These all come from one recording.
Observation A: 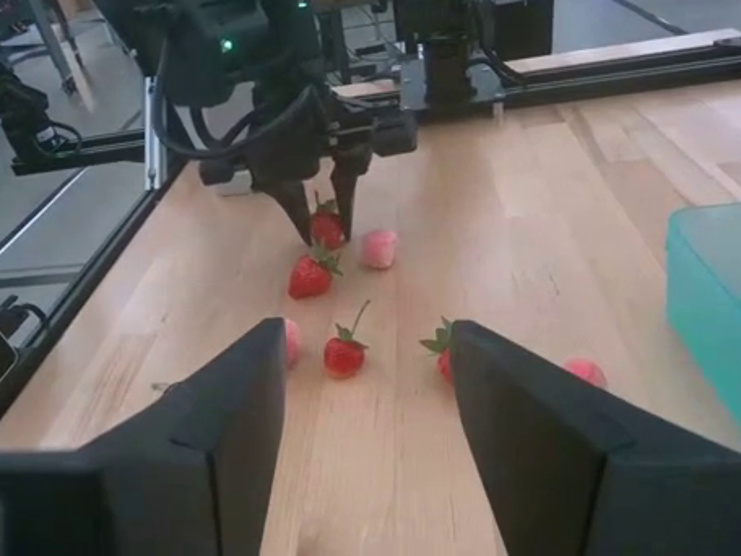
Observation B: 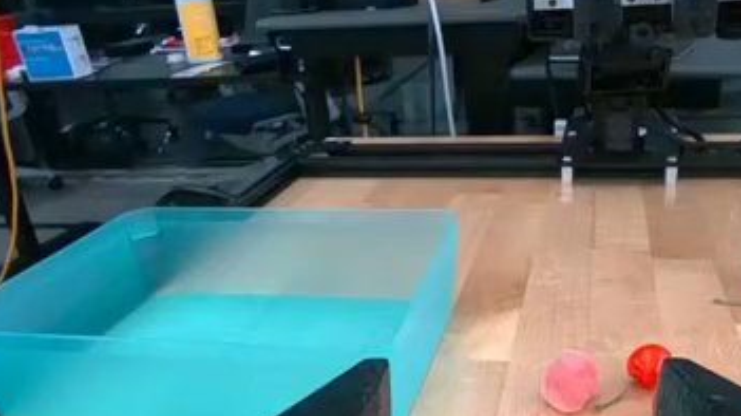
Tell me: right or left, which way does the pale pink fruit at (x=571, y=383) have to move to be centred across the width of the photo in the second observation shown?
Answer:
left
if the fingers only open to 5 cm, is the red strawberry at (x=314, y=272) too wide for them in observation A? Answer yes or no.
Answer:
no
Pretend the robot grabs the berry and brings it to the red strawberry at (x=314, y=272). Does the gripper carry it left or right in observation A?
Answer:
left
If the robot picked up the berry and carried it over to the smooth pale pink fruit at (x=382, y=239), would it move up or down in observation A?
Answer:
up
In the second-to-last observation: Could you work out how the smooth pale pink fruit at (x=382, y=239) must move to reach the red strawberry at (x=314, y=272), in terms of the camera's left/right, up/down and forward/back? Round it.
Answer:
6 cm left, 3 cm down, 2 cm back
